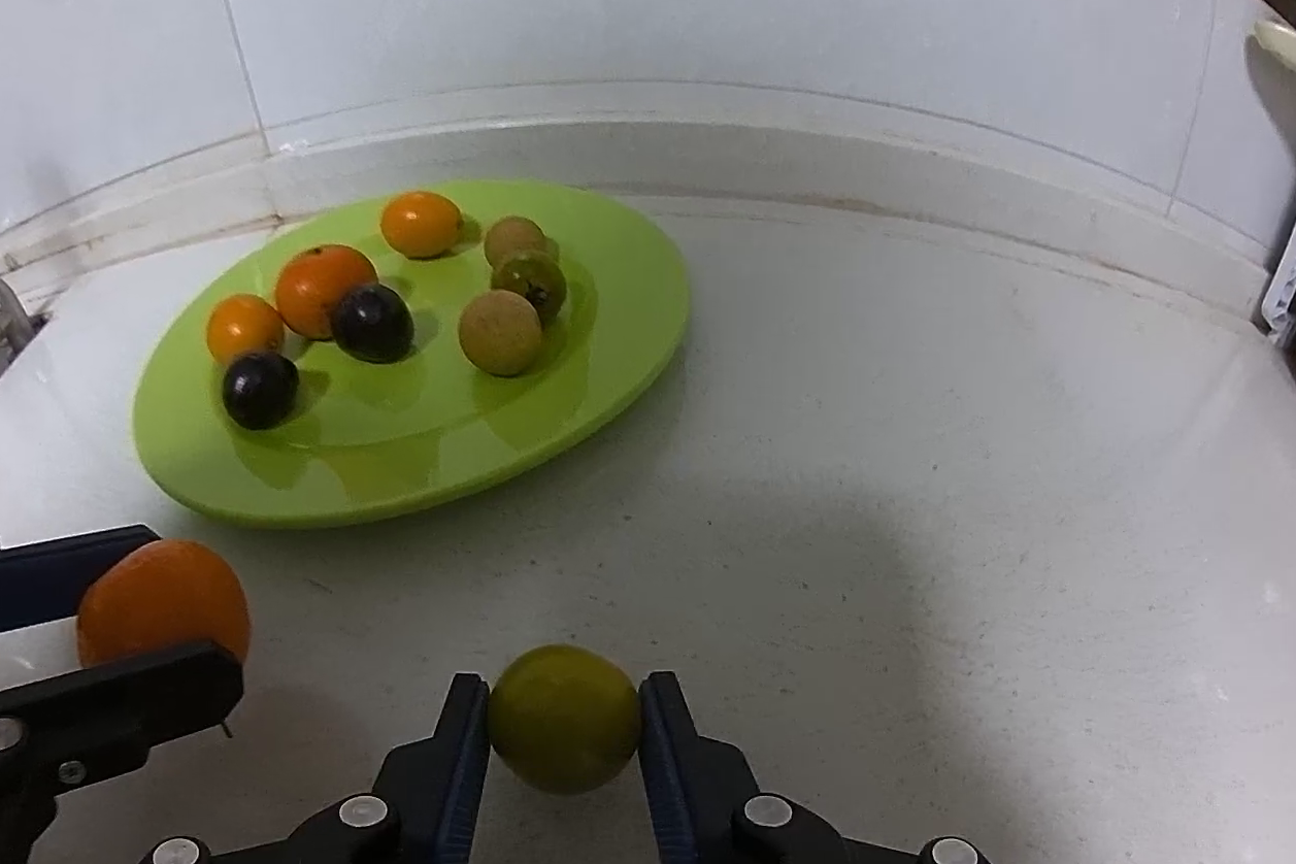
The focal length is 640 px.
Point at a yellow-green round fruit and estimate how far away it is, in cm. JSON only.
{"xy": [562, 716], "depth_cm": 10.6}
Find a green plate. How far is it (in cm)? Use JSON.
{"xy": [373, 441], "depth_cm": 19.5}
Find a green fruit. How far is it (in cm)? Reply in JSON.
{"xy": [528, 274], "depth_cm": 21.1}
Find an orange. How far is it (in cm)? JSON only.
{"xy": [172, 591], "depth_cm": 10.3}
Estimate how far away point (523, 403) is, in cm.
18.8
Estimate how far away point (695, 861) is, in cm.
7.1
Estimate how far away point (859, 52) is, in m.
0.235
